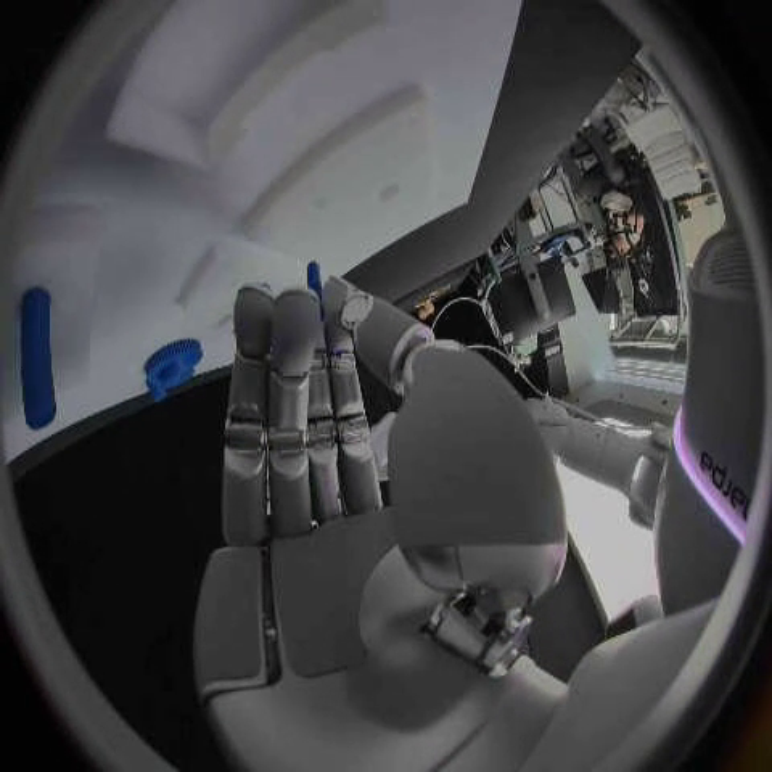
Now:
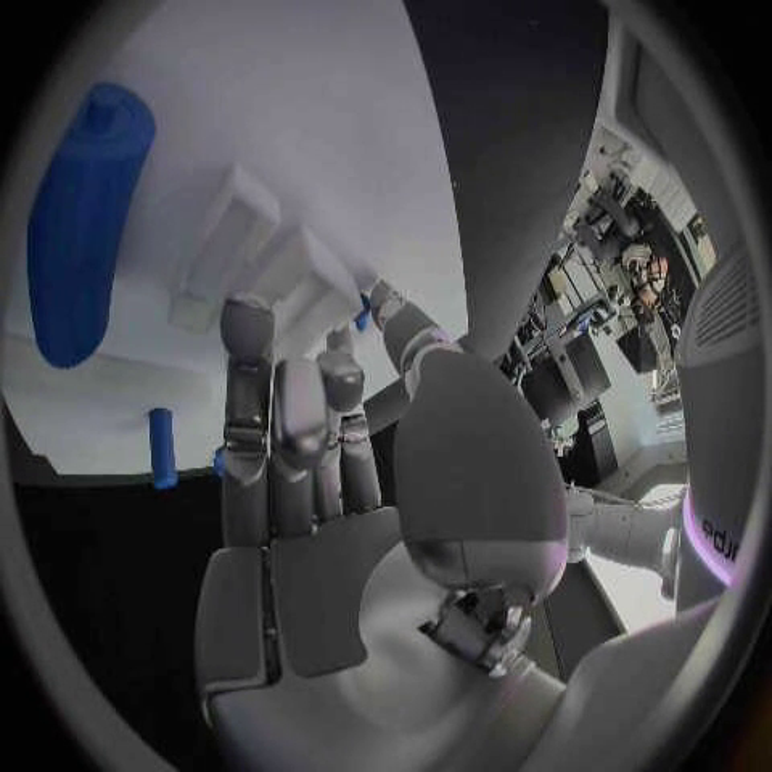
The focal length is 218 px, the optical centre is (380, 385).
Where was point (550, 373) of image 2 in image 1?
[519, 289]
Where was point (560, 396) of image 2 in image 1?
[525, 313]
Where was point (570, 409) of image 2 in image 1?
[532, 328]
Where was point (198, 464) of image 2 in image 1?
[129, 389]
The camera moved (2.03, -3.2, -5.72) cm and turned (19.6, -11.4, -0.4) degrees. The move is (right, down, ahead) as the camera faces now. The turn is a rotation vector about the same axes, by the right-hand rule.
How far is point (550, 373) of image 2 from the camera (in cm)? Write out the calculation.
Same point in image 1: (519, 289)
Lens distortion: too large to triangulate
Estimated depth ≈ 95.0 cm
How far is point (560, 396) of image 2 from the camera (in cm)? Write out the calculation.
Same point in image 1: (525, 313)
Lens distortion: too large to triangulate
Estimated depth ≈ 91.5 cm
